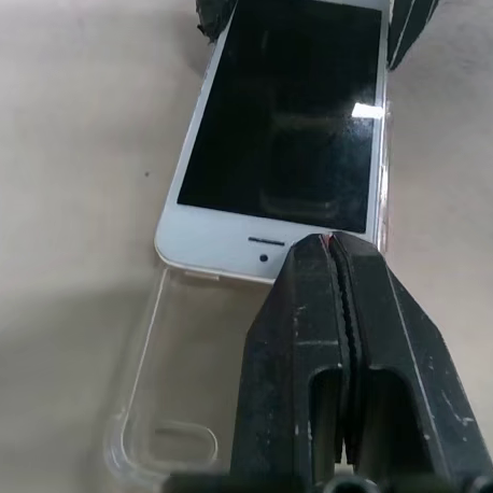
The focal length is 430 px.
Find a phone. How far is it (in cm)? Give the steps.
Location: (280, 164)
Endpoints: (190, 123), (384, 133)
Apparent span = √((384 − 190)² + (133 − 123)²) = 194 px
Real span ≈ 5.5 cm
Distance = focal length × real span / apparent span = 430 × 5.5 / 194 = 12.2 cm
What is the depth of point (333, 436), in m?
0.06
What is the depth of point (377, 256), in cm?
8.4
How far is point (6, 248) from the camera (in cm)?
11.2
